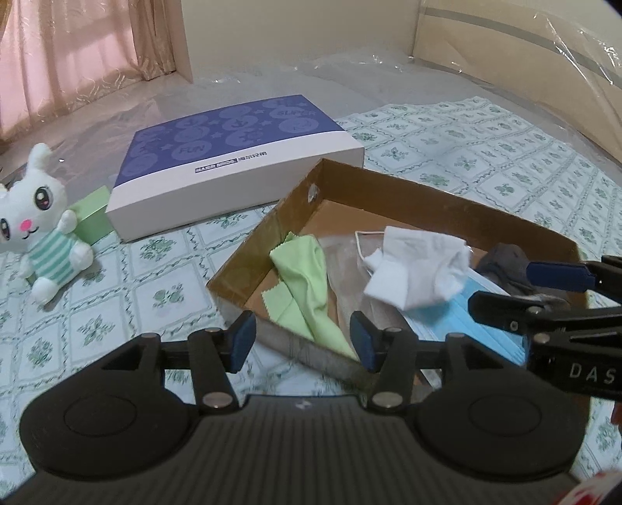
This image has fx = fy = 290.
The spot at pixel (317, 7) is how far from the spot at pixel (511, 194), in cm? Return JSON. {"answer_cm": 115.2}
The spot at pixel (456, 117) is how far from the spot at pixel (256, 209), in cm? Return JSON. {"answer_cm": 58.2}
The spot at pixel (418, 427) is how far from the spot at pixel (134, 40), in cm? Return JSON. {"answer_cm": 191.9}
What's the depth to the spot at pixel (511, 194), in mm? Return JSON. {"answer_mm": 377}
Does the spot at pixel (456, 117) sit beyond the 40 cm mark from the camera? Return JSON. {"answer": true}
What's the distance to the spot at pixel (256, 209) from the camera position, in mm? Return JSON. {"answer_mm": 382}
